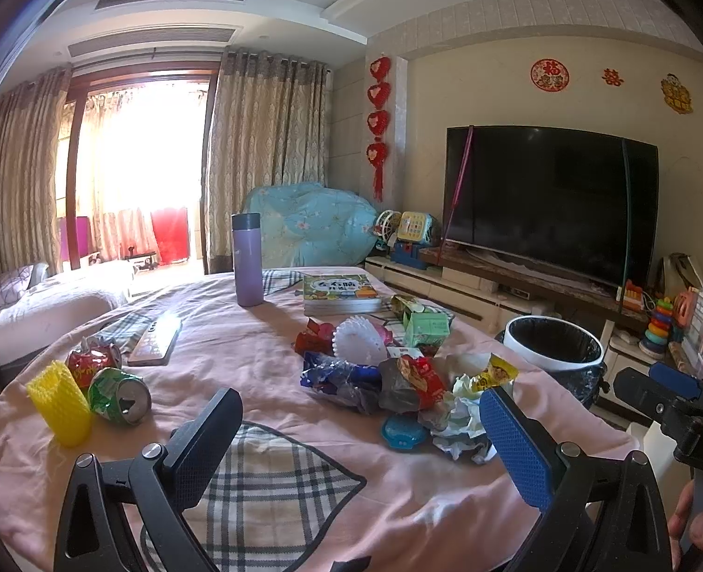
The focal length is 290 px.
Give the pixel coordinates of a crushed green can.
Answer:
(121, 398)

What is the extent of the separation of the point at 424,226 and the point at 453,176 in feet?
1.200

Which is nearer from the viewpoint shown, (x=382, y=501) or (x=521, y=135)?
(x=382, y=501)

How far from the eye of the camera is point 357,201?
2098mm

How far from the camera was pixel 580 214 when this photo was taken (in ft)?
3.307

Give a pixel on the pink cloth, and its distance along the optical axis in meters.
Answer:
(274, 361), 0.413 meters

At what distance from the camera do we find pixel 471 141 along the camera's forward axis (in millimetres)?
1392

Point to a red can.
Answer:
(91, 361)

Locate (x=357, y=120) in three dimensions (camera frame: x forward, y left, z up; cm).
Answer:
(228.3, -4.3, 149.2)

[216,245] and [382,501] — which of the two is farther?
[216,245]

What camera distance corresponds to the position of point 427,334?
379 mm

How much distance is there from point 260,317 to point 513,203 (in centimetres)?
136.1

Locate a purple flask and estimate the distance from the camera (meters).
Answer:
[247,260], 0.597 meters

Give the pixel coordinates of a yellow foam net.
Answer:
(60, 407)

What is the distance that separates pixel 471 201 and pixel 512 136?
460 millimetres

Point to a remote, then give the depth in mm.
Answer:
(156, 340), 436 mm

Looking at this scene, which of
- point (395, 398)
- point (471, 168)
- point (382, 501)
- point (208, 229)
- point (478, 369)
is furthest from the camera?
point (208, 229)

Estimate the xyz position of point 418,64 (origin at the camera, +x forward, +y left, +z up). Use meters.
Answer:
(1.686, -0.484, 1.713)

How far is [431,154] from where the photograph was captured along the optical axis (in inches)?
70.76

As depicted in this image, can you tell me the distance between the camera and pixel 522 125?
1218 millimetres

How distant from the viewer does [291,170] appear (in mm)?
2537

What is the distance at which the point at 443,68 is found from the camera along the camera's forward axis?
153.0 centimetres

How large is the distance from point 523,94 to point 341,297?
5.228ft
